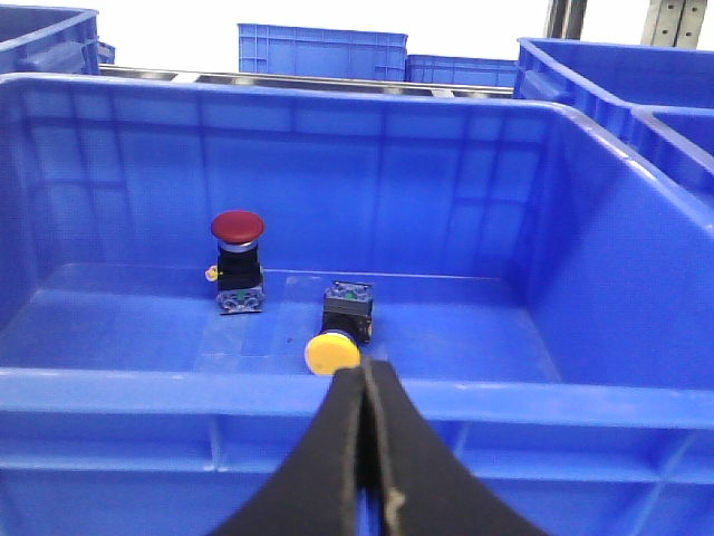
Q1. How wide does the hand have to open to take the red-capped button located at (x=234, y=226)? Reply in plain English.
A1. Just about 0.036m.

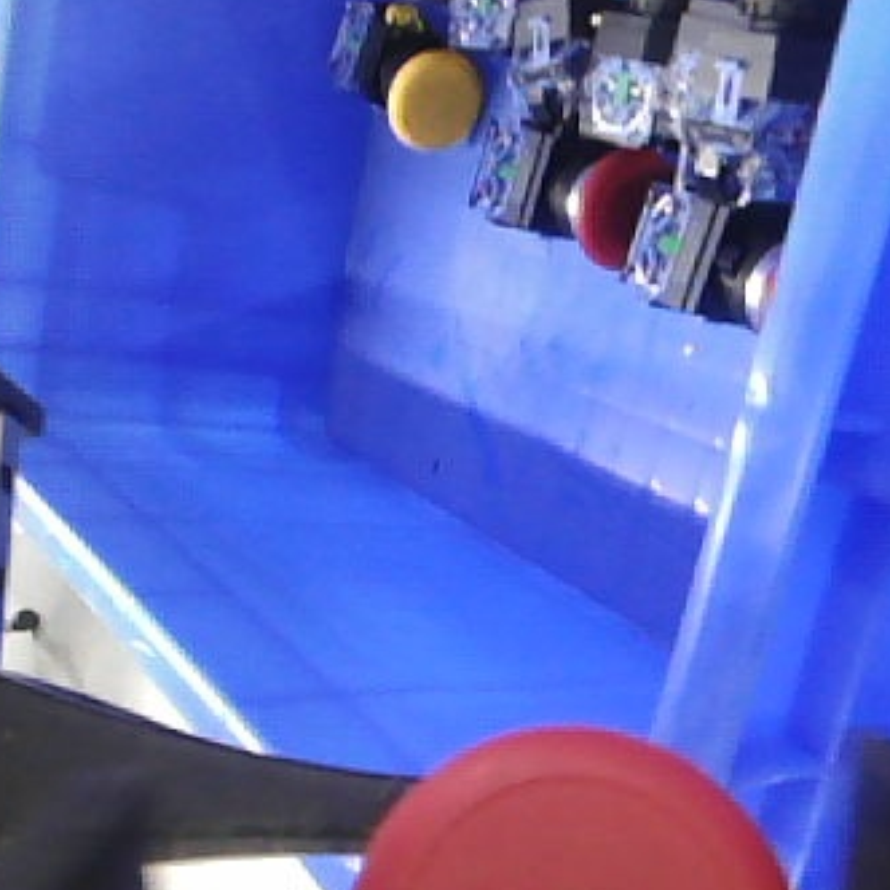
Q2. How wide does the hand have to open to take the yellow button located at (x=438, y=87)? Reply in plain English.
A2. Just about 0.037m.

